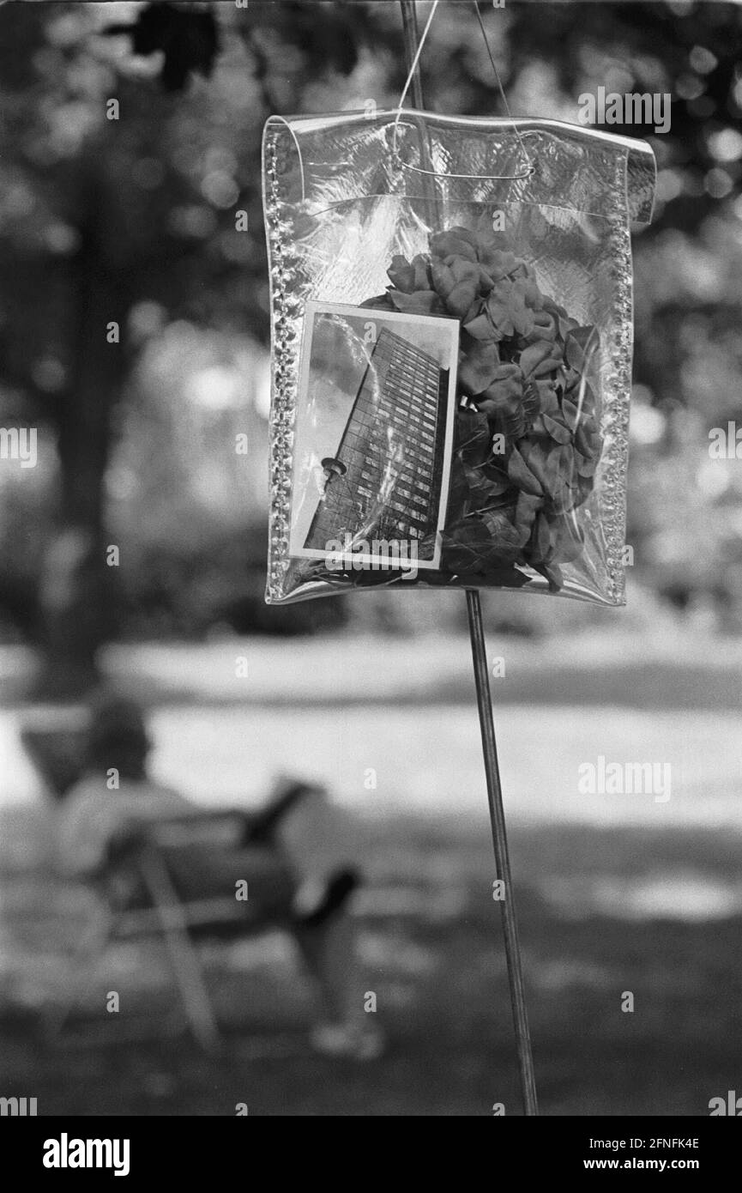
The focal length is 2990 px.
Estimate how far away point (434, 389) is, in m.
1.743
